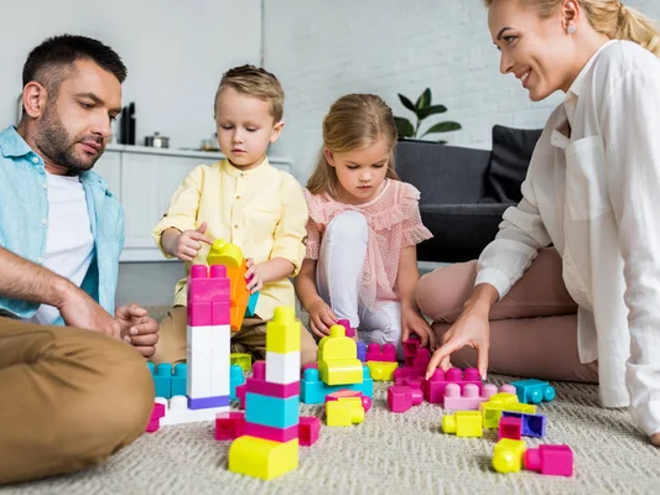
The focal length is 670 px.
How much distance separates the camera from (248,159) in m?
1.54

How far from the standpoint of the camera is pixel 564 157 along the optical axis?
128 cm

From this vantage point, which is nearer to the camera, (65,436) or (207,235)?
(65,436)

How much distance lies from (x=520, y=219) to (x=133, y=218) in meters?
3.27

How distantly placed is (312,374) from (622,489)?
1.76ft

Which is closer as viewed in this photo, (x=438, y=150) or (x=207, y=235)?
(x=207, y=235)

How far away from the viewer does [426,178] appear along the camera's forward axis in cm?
268

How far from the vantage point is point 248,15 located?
4.98 m

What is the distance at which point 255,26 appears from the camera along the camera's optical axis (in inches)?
198

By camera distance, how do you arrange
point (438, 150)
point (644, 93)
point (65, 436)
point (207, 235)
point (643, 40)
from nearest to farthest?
point (65, 436) → point (644, 93) → point (643, 40) → point (207, 235) → point (438, 150)

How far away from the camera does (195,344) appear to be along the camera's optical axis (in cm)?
96

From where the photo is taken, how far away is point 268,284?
4.99 feet

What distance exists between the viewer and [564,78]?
119cm

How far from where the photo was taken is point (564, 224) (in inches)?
48.0

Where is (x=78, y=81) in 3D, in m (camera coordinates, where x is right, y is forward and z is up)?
(-0.45, 1.21, 0.30)

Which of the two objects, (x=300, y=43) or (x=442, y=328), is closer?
(x=442, y=328)

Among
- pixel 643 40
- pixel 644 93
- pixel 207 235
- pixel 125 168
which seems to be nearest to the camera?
pixel 644 93

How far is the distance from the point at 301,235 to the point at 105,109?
53 cm

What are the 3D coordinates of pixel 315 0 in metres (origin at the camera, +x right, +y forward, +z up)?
(-0.10, 4.64, 1.72)

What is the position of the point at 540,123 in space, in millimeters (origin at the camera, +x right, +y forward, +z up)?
(1020, 3226, 603)

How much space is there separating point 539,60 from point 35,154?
90 centimetres

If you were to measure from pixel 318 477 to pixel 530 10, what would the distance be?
851 mm

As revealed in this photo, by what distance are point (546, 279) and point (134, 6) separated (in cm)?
386
